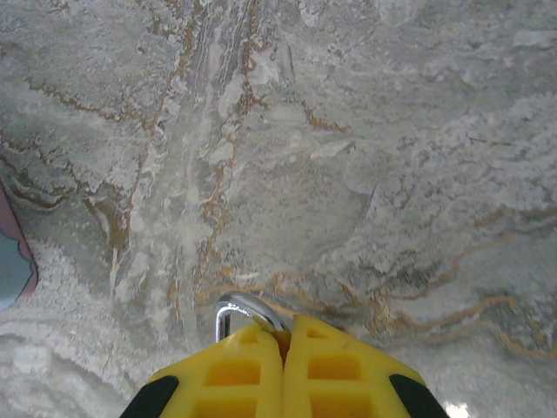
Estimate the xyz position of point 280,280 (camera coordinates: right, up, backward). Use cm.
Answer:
(0.0, -2.8, -13.2)

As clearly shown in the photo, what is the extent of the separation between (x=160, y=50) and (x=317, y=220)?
96 millimetres

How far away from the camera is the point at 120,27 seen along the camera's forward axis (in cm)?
14.6

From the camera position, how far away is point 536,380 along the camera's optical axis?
11.1 cm

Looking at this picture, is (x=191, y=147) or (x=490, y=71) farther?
(x=191, y=147)

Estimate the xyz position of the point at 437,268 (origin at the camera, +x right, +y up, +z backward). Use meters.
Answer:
(0.054, -0.021, -0.117)

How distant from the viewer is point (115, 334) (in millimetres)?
154

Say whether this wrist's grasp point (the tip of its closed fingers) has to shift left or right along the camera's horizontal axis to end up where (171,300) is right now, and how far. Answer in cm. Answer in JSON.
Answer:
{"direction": "left", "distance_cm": 4.8}

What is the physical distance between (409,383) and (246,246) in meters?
0.09

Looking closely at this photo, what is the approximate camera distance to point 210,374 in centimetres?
6.8

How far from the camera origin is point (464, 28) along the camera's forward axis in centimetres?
11.2

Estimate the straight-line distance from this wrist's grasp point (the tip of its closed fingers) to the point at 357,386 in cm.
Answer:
3.6

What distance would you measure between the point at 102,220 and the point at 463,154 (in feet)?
0.49

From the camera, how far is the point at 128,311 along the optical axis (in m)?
0.15

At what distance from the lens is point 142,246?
14.8 cm

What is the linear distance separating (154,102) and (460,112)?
0.12 meters

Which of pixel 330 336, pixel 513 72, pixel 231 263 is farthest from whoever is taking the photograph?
pixel 231 263

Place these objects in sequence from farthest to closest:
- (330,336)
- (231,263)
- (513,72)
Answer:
(231,263) > (513,72) > (330,336)

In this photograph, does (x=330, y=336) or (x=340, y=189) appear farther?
(x=340, y=189)

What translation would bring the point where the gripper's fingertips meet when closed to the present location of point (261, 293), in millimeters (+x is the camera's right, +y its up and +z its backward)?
(-8, 2, -41)

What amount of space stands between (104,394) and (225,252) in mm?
94

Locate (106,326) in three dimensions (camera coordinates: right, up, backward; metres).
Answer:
(-0.080, -0.054, -0.155)

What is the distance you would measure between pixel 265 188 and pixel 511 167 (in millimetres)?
85

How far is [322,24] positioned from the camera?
0.406 ft

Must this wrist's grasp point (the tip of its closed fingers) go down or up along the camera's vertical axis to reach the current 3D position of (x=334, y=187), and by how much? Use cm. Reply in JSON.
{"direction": "up", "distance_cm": 4.3}

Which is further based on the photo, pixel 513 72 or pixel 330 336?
pixel 513 72

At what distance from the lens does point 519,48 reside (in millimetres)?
108
